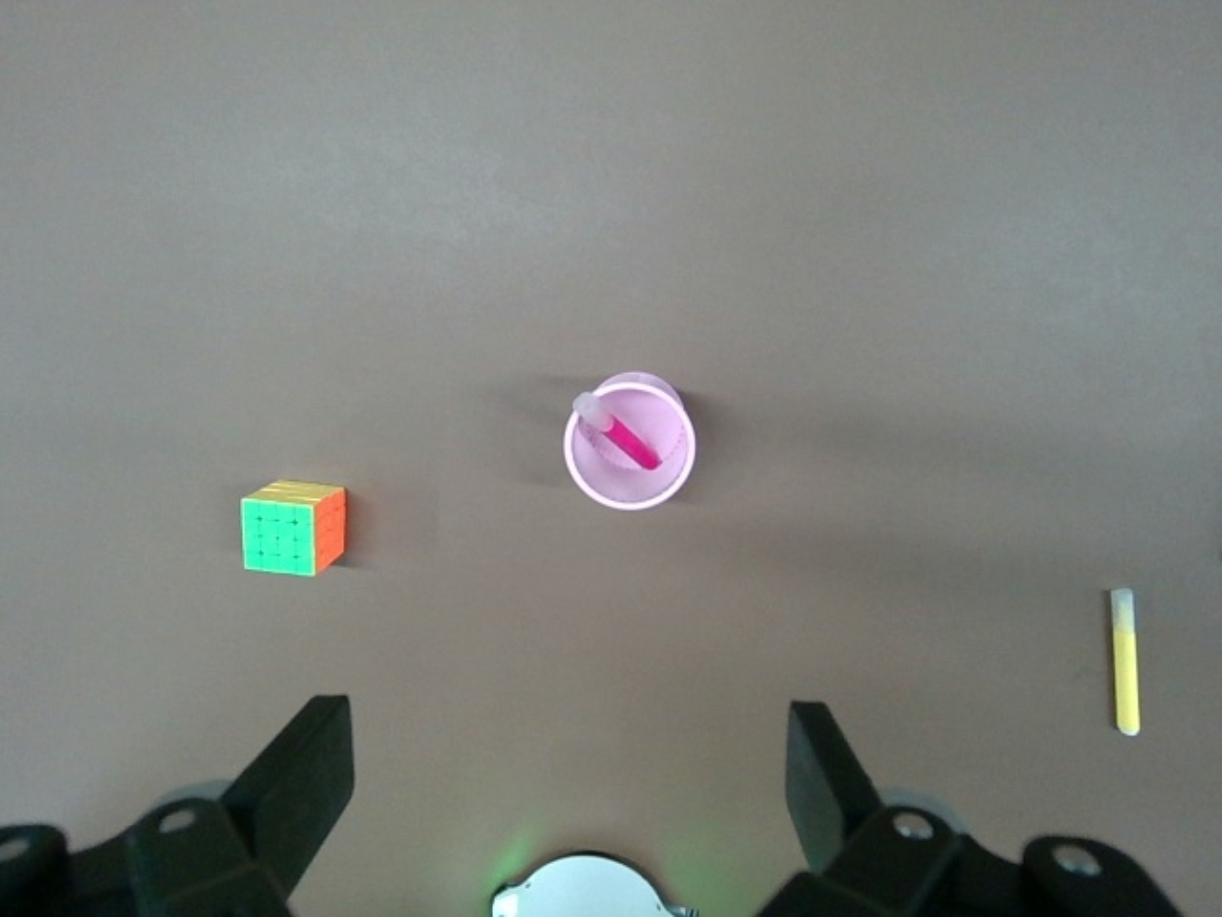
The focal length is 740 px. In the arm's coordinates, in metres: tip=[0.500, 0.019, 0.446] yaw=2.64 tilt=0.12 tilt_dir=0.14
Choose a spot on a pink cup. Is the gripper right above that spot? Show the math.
Pink cup: pixel (659, 495)
Spot straight below the gripper: (654, 459)
Error right in the picture ≈ 0.007 m
Error up in the picture ≈ -0.015 m
Picture right, in the arm's axes = (cos(yaw), sin(yaw)) = (cos(2.64), sin(2.64)) = (-0.877, 0.481)
Picture up, in the arm's axes = (-sin(yaw), cos(yaw)) = (-0.481, -0.877)
Move = error right × picture right + error up × picture up = 0.007 × (-0.877, 0.481) + (-0.015) × (-0.481, -0.877) = (0.001, 0.017) m
Target = tip + move = (0.500, 0.019) + (0.001, 0.017) = (0.501, 0.036) m
Distance to move = √(0.001² + 0.017²) = 0.017 m
Lined up (within 0.02 m)? 0.017 < 0.02, so yes
